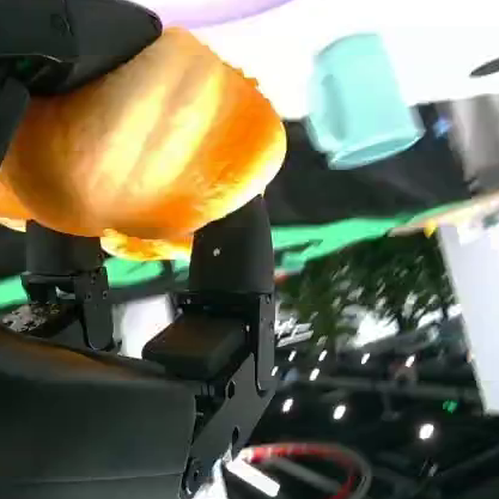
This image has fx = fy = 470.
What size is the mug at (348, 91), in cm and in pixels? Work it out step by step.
True size ≈ 12.0 cm
Edge pixels: (327, 47), (380, 160)
Size in the image = √((380 − 327)² + (160 − 47)²) = 125 px
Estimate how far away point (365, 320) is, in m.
3.888
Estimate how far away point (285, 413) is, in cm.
491.6
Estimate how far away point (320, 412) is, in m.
4.843
